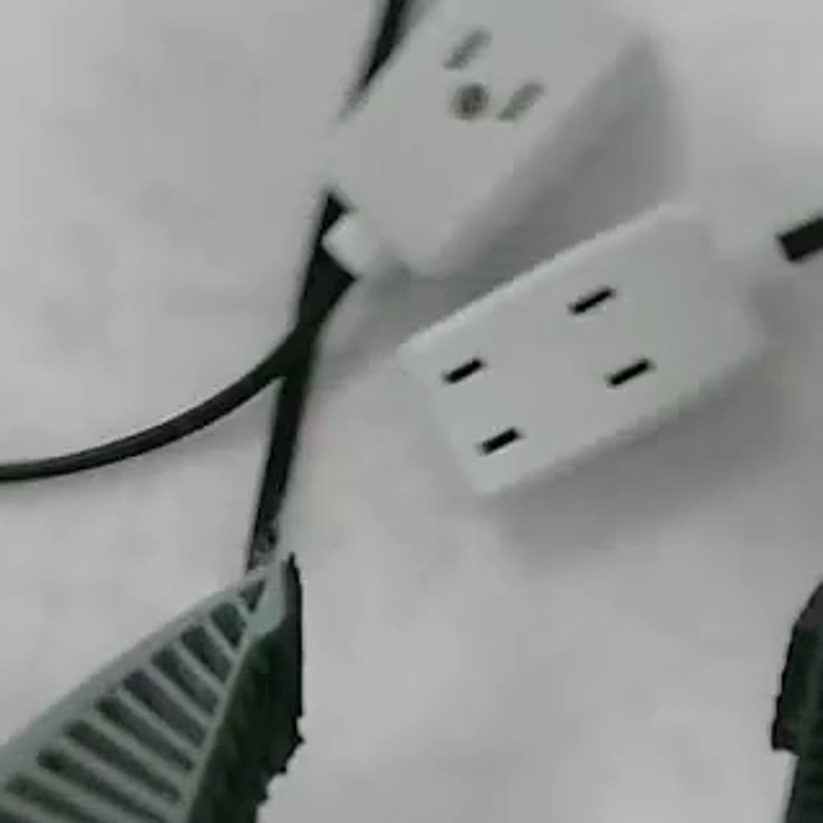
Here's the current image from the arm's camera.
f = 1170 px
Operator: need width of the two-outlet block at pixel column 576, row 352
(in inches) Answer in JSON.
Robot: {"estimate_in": 1.1}
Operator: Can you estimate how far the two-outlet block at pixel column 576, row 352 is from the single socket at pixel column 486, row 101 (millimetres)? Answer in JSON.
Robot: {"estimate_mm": 39}
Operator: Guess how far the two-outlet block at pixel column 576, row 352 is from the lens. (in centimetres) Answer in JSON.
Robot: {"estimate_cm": 16.8}
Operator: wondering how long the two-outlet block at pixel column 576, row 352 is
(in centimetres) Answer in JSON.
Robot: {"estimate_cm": 4.7}
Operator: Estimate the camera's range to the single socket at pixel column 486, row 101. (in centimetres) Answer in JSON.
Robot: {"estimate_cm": 17.0}
